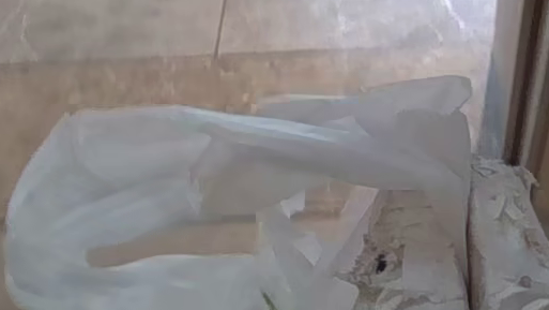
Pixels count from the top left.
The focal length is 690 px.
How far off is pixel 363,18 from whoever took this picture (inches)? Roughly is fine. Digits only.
38
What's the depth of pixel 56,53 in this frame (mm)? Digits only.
1045
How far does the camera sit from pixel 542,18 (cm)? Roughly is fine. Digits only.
58
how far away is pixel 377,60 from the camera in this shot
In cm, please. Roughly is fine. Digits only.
93
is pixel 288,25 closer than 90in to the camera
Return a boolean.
true
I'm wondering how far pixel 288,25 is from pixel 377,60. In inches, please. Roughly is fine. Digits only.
6
